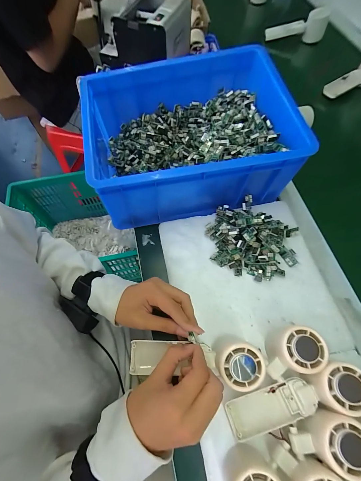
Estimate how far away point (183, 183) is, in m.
0.32
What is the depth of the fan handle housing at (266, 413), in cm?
25.5
